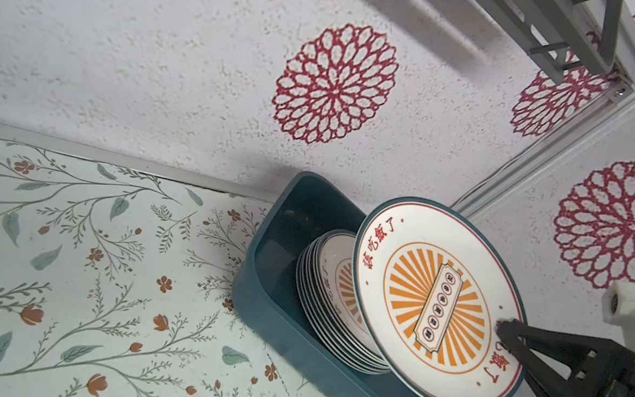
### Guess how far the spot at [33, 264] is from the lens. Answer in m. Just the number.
0.283

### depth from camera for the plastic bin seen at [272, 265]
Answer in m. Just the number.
0.454

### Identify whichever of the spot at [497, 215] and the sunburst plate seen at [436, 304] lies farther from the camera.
spot at [497, 215]

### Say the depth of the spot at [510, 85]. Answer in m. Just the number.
0.610

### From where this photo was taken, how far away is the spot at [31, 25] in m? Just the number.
0.315

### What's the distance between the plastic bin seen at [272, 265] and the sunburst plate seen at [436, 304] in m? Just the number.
0.202

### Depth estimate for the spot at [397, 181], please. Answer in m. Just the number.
0.712

